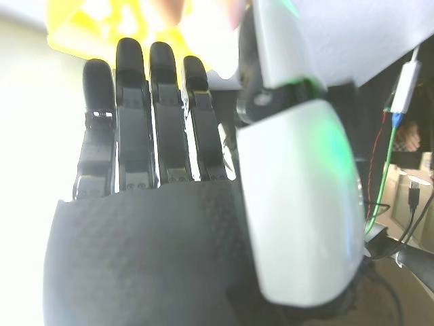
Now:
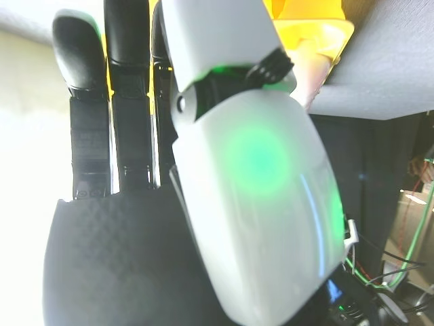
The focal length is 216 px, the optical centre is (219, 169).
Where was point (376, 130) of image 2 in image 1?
[353, 101]
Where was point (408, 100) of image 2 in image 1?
[360, 54]
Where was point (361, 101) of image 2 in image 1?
[320, 62]
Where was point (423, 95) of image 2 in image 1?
[368, 44]
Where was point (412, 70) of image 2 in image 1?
[339, 12]
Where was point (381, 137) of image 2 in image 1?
[360, 108]
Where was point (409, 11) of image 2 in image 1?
out of view
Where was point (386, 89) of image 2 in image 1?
[333, 42]
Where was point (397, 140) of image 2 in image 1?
[375, 109]
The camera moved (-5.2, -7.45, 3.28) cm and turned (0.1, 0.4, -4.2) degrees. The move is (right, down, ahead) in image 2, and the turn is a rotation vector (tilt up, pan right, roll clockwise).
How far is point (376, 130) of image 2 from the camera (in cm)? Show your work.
Match in image 1: (353, 101)
Lens distortion: too large to triangulate
Depth by eye ≈ 77.0 cm
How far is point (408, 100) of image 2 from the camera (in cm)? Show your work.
Match in image 1: (360, 54)
Lens distortion: too large to triangulate
Depth by eye ≈ 35.6 cm
